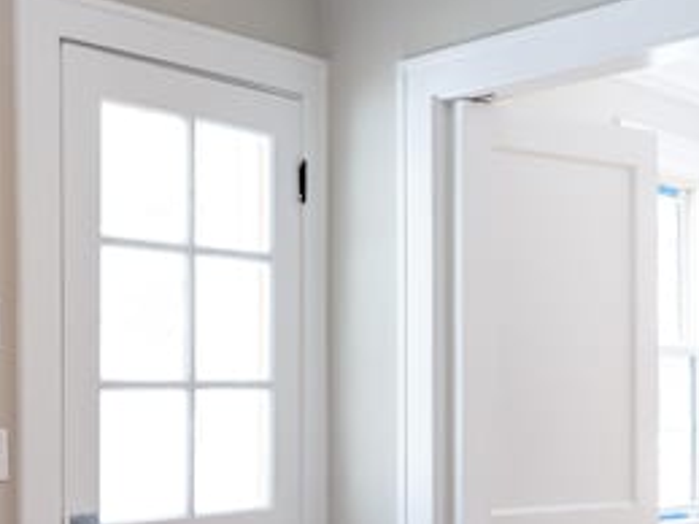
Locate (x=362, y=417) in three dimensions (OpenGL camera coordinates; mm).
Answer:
(36, -445, -3187)

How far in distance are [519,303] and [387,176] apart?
1.67ft

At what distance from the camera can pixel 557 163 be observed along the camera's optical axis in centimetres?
334

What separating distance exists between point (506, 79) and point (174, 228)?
3.04 ft

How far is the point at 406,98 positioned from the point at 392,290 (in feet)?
1.74

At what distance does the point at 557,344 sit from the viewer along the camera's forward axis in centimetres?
327

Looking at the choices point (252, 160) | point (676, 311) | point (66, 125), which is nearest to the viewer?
point (66, 125)

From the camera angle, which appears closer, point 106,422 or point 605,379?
point 106,422

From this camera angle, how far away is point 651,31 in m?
2.75

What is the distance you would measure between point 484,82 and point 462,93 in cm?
7

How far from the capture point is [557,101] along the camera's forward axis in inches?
158

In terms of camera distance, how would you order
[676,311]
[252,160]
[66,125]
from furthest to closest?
[676,311] > [252,160] > [66,125]

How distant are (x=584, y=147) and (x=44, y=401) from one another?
1.75 metres

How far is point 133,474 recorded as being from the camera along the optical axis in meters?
2.73

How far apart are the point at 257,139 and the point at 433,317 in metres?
0.70

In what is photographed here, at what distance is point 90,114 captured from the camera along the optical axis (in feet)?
8.89

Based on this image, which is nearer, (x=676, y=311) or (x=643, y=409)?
(x=643, y=409)

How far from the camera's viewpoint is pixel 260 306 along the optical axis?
10.3 feet

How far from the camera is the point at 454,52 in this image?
10.2 ft

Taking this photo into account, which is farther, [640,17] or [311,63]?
[311,63]

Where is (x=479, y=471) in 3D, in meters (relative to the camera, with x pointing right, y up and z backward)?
(0.34, -0.57, -3.04)

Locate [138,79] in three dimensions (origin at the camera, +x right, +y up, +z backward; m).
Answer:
(-0.54, 0.46, -2.84)

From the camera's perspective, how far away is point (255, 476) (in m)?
3.07
